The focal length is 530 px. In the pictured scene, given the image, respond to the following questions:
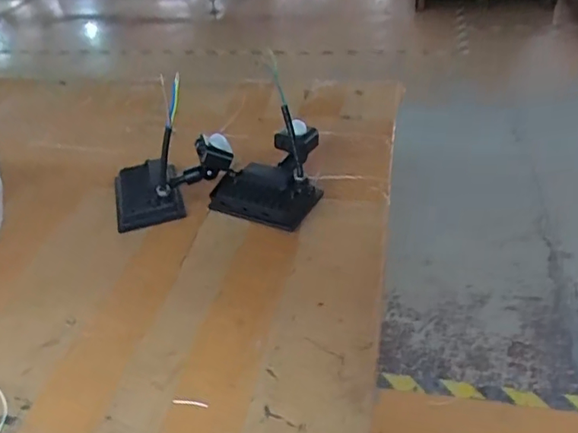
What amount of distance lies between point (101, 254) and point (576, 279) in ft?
4.877

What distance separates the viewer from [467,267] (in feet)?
5.197

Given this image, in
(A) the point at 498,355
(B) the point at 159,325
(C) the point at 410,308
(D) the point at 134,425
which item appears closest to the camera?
(D) the point at 134,425

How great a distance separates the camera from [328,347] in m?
0.428

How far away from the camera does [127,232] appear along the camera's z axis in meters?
0.574

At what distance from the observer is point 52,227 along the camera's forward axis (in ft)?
1.951

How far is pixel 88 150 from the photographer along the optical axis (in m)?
0.733

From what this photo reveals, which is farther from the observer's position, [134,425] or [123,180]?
[123,180]

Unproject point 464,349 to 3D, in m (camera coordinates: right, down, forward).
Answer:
(0.466, 0.355, 1.400)

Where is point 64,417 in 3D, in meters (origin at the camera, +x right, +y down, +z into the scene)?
(-0.171, 0.153, 0.400)

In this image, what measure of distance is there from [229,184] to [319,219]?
119mm

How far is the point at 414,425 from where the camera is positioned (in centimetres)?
120.3

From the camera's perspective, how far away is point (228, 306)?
18.69 inches

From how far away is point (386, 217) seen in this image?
567 millimetres

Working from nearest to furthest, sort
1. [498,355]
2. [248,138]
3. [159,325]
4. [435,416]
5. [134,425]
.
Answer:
1. [134,425]
2. [159,325]
3. [248,138]
4. [435,416]
5. [498,355]

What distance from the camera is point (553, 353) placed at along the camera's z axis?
139.1 cm

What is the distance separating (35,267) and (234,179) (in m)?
0.229

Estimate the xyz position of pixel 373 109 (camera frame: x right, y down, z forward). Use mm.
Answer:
(140, -177, 868)

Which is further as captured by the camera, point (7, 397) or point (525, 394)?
point (525, 394)

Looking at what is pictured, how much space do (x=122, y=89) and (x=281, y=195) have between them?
0.449 metres

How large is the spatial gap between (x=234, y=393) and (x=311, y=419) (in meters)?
0.062

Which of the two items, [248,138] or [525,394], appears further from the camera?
[525,394]

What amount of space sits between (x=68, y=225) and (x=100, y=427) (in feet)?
0.902
